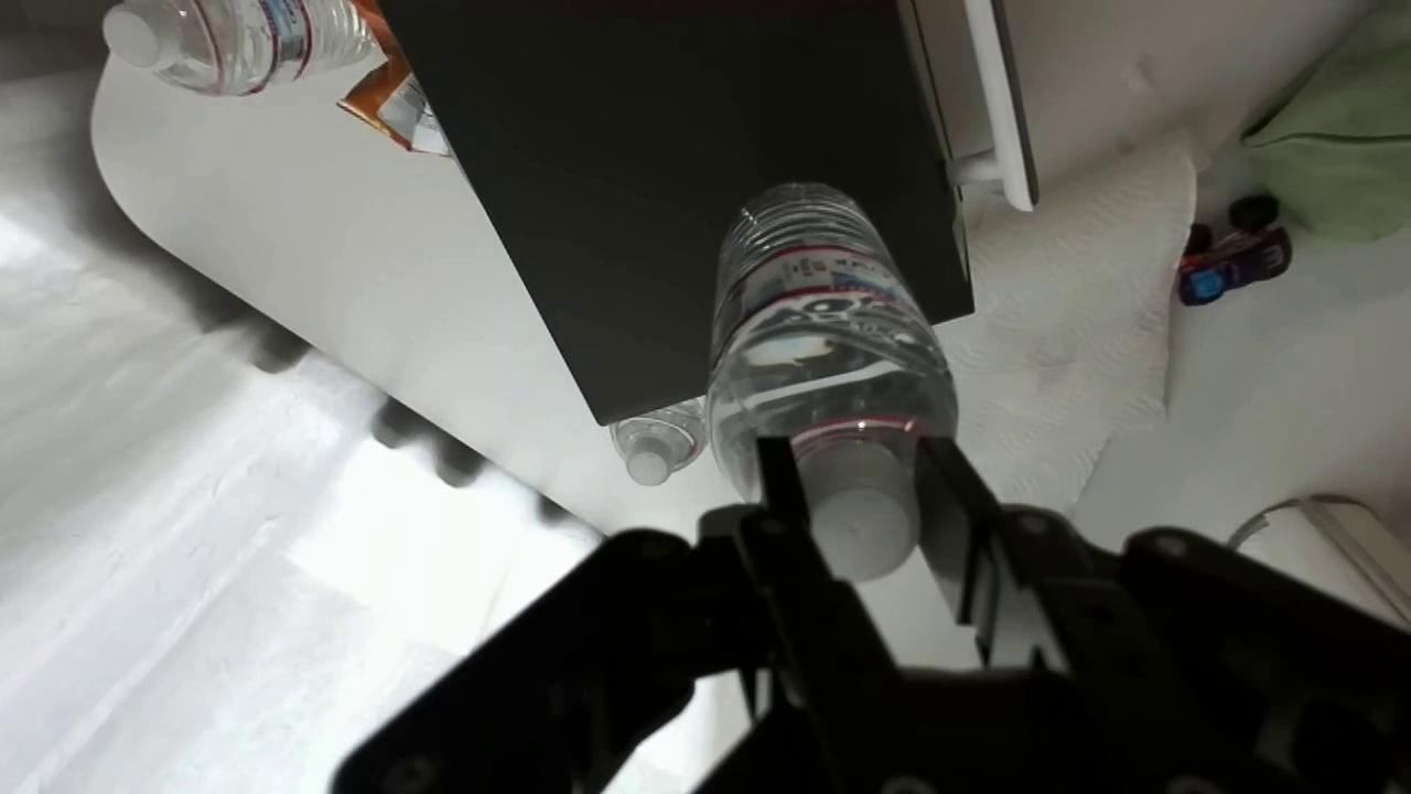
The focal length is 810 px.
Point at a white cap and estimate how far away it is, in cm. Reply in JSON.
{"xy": [864, 516], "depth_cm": 15.9}
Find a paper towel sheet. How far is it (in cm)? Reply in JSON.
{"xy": [1055, 351], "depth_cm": 58.6}
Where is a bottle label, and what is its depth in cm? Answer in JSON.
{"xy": [291, 56], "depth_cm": 41.7}
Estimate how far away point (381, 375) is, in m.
0.62
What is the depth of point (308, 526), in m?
0.56
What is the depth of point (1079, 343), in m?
0.58
